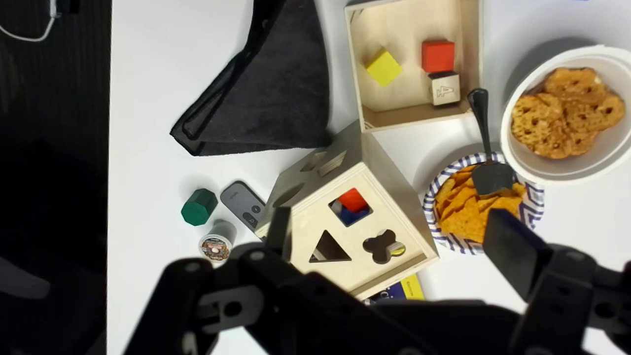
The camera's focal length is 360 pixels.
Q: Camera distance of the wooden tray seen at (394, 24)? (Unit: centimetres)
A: 40.9 centimetres.
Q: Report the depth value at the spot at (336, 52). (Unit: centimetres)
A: 43.1 centimetres.
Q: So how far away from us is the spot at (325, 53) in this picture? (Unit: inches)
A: 16.4 inches.
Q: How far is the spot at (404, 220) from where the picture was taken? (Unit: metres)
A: 0.368 metres.
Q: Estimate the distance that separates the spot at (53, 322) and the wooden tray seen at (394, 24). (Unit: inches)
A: 47.4 inches.
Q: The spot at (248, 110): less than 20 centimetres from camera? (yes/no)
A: No.
